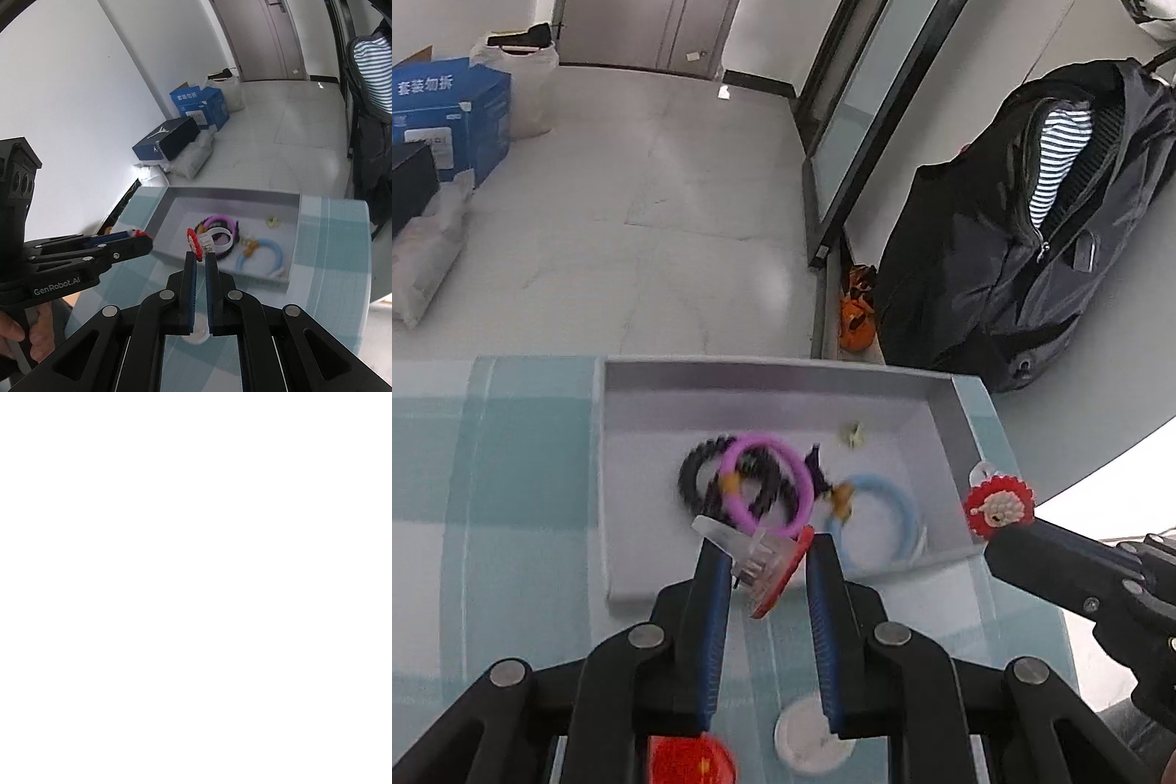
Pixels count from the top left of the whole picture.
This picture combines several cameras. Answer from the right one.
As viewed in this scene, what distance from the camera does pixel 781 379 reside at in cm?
21.8

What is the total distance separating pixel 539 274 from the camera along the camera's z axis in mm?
822

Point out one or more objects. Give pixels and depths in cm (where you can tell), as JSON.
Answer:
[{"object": "black bag", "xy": [1048, 230], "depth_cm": 36.7}, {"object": "small pale charm", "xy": [852, 435], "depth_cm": 26.9}, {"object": "black beaded bracelet", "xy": [691, 467]}, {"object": "purple bracelet", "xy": [767, 486]}, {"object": "cloth", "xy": [470, 526], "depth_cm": 17.3}, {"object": "white disc", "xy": [812, 737], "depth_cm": 16.9}]

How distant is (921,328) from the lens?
0.487 m

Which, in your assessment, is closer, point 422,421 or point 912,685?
point 912,685

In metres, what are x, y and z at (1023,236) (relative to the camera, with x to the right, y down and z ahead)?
(0.211, -0.143, 0.350)

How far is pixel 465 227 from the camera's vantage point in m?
0.831

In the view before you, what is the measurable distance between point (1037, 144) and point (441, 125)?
3.973 ft

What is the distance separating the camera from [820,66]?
1597 mm

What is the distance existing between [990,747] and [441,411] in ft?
0.881

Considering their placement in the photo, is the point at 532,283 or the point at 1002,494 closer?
the point at 1002,494

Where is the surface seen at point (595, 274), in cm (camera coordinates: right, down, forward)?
(-38.8, -24.9, 87.0)

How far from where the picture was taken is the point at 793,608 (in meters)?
0.208

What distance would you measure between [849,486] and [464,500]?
20.4 cm

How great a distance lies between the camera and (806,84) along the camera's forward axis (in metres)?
1.703

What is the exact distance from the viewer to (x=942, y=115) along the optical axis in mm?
711

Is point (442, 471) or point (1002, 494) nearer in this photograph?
point (1002, 494)

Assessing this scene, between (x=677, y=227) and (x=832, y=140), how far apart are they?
56.7 centimetres
